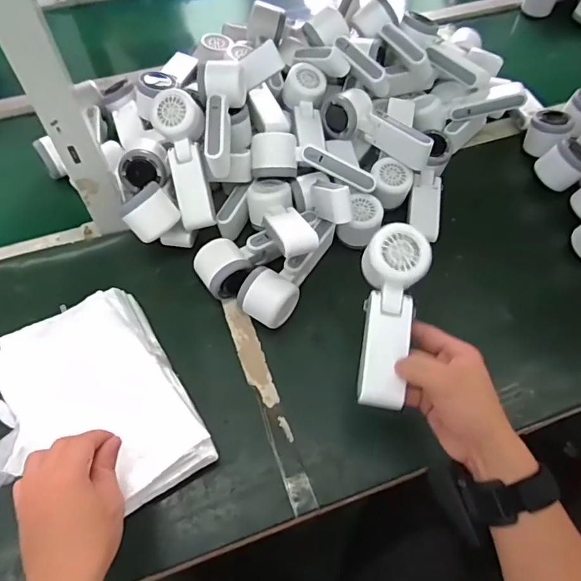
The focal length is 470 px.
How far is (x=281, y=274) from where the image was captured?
55.9 cm

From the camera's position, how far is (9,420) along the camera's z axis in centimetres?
45.4

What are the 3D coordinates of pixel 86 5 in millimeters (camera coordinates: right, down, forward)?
(-440, -615, 1014)

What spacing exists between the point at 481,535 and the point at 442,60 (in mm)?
619

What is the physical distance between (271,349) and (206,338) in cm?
7.9

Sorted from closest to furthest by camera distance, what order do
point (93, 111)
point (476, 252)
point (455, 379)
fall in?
1. point (455, 379)
2. point (476, 252)
3. point (93, 111)

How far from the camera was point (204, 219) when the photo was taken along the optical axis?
0.583 metres

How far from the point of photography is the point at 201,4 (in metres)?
1.123

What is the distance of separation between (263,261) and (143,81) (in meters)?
0.310

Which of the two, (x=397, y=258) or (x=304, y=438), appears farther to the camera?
(x=304, y=438)

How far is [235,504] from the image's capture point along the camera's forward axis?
45.4 cm

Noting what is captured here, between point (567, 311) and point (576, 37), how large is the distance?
0.661 m

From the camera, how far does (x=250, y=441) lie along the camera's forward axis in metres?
0.490

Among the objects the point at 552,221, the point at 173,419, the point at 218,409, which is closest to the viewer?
the point at 173,419

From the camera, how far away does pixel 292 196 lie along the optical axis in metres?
0.606

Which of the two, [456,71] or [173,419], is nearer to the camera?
[173,419]

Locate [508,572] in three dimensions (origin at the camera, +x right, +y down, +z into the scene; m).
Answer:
(0.177, 0.229, 0.382)

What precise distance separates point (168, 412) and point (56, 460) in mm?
114

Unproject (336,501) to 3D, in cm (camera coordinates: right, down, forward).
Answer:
(4.5, 20.6, 45.9)

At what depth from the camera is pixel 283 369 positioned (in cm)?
53.2

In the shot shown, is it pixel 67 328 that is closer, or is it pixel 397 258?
pixel 397 258

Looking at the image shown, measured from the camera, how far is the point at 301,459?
482mm

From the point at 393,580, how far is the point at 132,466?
15.03 inches
